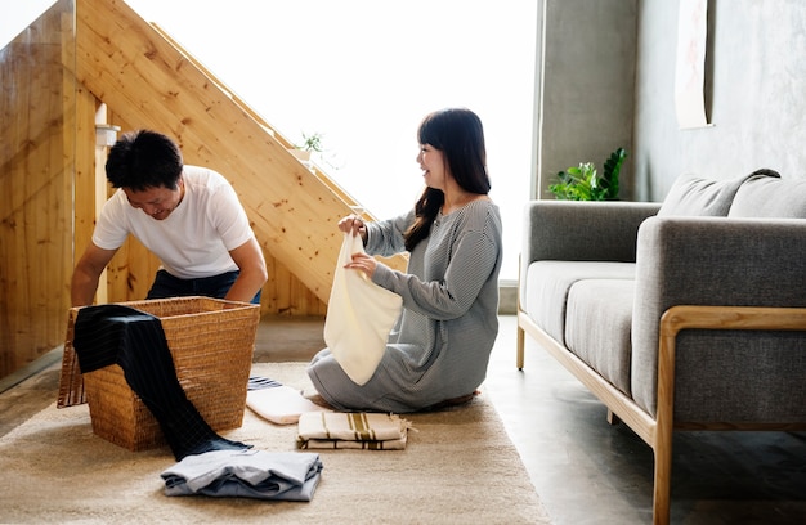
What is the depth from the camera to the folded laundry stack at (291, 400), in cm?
306.2
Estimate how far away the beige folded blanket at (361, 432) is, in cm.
263.1
